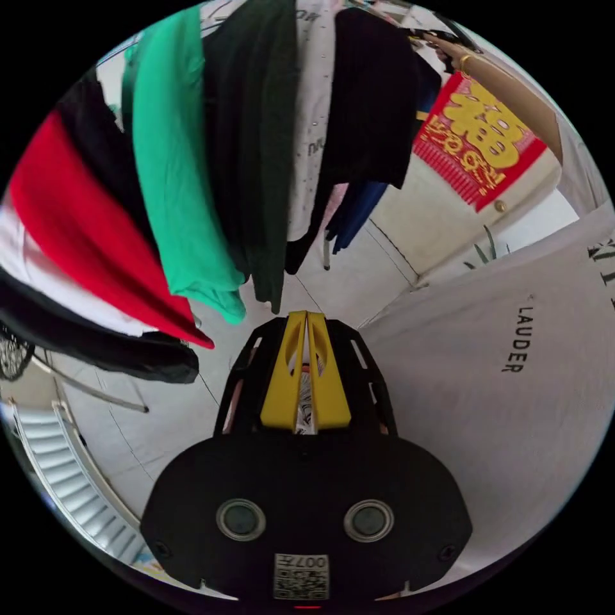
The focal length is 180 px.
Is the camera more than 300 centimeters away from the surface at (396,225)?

No

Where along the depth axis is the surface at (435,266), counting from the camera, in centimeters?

129.2 centimeters

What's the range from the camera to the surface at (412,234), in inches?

51.7 inches

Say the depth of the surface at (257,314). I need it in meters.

1.112 meters

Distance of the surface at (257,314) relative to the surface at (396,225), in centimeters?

139.9 centimeters

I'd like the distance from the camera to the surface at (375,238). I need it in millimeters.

1530 millimeters

